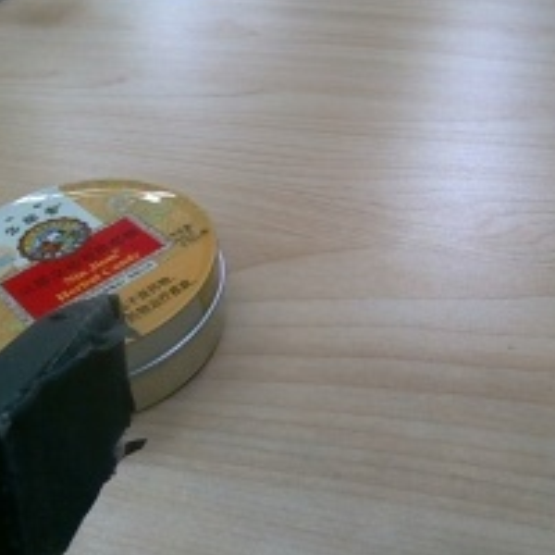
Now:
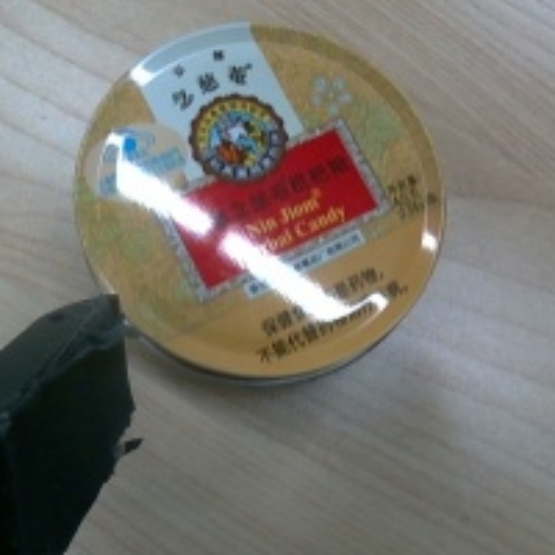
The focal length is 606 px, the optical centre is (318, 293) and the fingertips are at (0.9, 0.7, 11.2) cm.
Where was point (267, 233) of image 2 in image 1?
[81, 279]
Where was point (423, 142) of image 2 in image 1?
[191, 206]
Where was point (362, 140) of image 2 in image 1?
[146, 217]
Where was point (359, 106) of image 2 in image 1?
[141, 203]
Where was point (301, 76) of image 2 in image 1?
[97, 200]
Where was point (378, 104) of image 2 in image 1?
[155, 199]
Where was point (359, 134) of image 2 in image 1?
[143, 215]
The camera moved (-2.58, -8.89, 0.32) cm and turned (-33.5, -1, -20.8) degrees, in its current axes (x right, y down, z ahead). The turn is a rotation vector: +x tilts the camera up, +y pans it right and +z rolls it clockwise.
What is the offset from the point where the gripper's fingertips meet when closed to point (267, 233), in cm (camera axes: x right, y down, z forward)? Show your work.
Match in image 1: (81, 279)
Lens distortion: small
Corrected for the turn = (81, 279) rotated by (33.5, 1, 20.8) degrees = (133, -235)
Parallax in y = -235 − 233 = -468 px
Pixels from centre = -235 − 293 = -528 px
Depth = (focal length × move down − pixels from centre × move ahead) / parallax = (606 × (-8.89) − (-528) × 0.32) / (-468) = (-5387.34 − (-168.96)) / (-468) = -5218.38 / (-468) = 11.2 cm
Right of the camera = (x − centre x) × depth / focal length = (267 − 318) × 11.2 / 606 = -0.9 cm
Down from the camera = (y − centre y) × depth / focal length = (233 − 293) × 11.2 / 606 = -1.1 cm
Offset = (right, down, depth) − fingertips = (-0.9, -1.1, 11.2) − (0.9, 0.7, 11.2) = (-1.8, -1.8, 0.0) cm
Between the fingers? maybe
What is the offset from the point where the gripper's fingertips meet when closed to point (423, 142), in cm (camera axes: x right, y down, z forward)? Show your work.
Match in image 1: (191, 206)
Lens distortion: small
Corrected for the turn = (191, 206) rotated by (33.5, 1, 20.8) degrees = (293, -296)
Parallax in y = -296 − 142 = -438 px
Pixels from centre = -296 − 293 = -589 px
Depth = (focal length × move down − pixels from centre × move ahead) / parallax = (606 × (-8.89) − (-589) × 0.32) / (-438) = (-5387.34 − (-188.48)) / (-438) = -5198.86 / (-438) = 11.9 cm
Right of the camera = (x − centre x) × depth / focal length = (423 − 318) × 11.9 / 606 = 2.1 cm
Down from the camera = (y − centre y) × depth / focal length = (142 − 293) × 11.9 / 606 = -3.0 cm
Offset = (right, down, depth) − fingertips = (2.1, -3.0, 11.9) − (0.9, 0.7, 11.2) = (1.2, -3.7, 0.7) cm
Between the fingers? no
